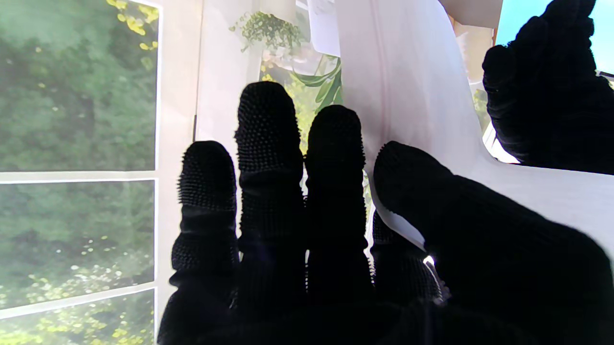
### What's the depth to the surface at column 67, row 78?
Roughly 0.289 metres from the viewpoint.

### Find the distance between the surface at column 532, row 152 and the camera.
About 0.232 metres.

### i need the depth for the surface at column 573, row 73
0.206 metres, roughly.

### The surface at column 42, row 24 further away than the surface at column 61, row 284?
No.

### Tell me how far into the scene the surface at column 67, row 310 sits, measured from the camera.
That's 0.366 metres.

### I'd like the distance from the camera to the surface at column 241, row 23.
Roughly 0.376 metres.

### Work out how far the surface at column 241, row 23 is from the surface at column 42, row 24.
My estimate is 0.217 metres.

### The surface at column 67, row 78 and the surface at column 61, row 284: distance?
Best guess: 0.277 metres.

